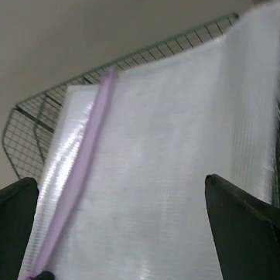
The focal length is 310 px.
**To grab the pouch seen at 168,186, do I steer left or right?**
Right

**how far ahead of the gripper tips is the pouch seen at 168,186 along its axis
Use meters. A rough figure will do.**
0.06 meters

